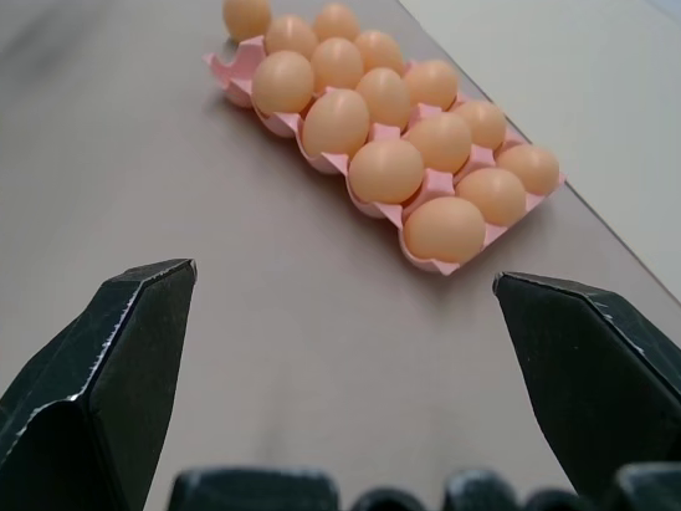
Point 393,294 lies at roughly 275 mm from the camera.
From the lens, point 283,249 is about 279 mm away.
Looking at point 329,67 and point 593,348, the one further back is point 329,67.
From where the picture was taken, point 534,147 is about 319 mm away.
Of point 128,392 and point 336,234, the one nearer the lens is point 128,392.
